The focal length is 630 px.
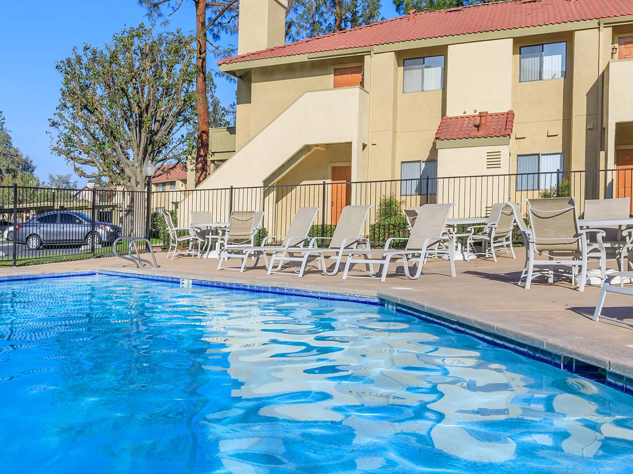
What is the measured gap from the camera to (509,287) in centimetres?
789

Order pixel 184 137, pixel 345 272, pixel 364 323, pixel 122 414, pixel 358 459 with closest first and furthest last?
pixel 358 459, pixel 122 414, pixel 364 323, pixel 345 272, pixel 184 137

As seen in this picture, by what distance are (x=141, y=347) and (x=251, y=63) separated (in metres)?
16.7

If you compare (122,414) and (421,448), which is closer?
(421,448)

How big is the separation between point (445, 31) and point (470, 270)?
431 inches

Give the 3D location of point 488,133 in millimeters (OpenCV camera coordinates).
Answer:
(4436, -2647, 16237)

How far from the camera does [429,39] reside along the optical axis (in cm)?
1827

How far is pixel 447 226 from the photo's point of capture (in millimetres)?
13779

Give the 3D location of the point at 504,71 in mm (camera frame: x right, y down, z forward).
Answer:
(5206, -4580, 17564)

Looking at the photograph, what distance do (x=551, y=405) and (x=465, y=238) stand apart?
11870 mm

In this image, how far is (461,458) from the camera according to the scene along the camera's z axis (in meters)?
3.06

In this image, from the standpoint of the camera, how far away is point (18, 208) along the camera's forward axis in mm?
13250

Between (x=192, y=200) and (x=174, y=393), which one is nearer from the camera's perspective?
(x=174, y=393)

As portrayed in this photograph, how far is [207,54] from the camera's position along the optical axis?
2528 cm

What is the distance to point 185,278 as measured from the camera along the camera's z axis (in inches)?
397

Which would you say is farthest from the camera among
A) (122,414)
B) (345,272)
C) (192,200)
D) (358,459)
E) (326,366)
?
(192,200)

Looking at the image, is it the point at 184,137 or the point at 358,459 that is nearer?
the point at 358,459

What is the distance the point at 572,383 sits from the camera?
4.04m

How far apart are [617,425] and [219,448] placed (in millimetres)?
2156

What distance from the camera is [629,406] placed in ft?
11.6

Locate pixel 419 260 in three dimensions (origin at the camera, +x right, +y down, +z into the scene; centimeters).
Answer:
(154, 36, 935)

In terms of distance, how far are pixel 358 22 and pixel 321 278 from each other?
79.5 ft

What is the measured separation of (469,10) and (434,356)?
18987 mm
